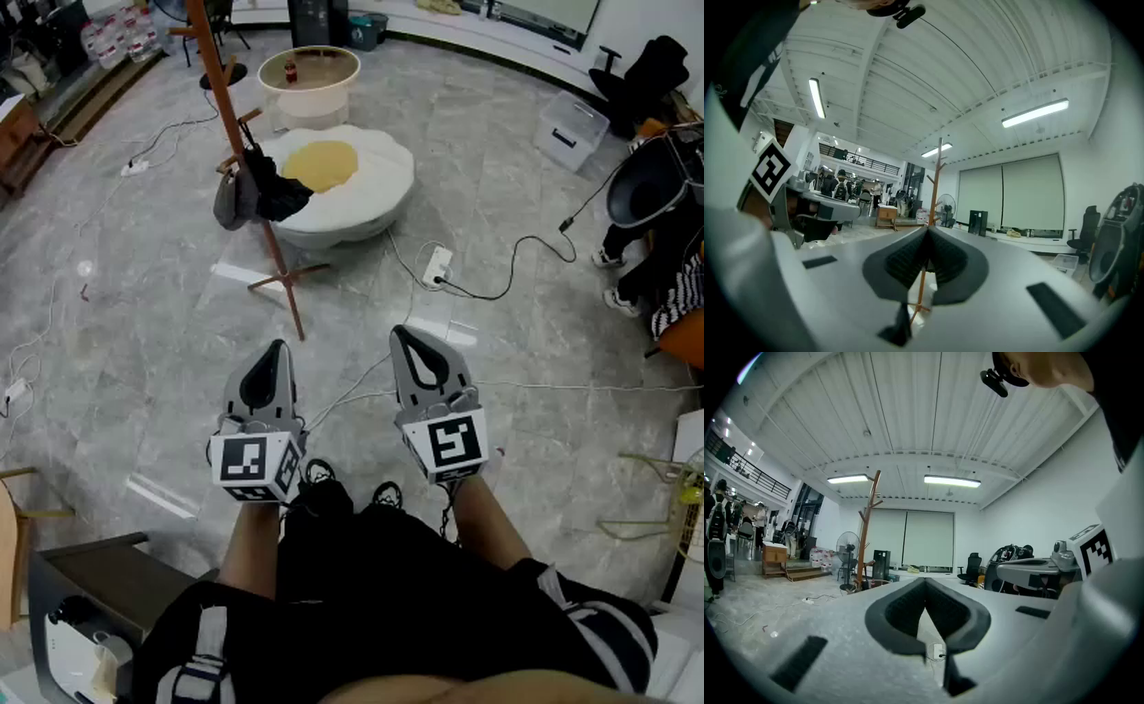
Which is nearer in depth, the surface at x=878, y=452 or the stand at x=864, y=530?
=> stand at x=864, y=530
Give me the difference in range between the surface at x=873, y=572 and the surface at x=975, y=438, the first being farther. Answer in centimetres. Digits only.
=> 137
For the surface at x=845, y=442 and the surface at x=896, y=544, whose distance to the camera is larger?
=> surface at x=896, y=544
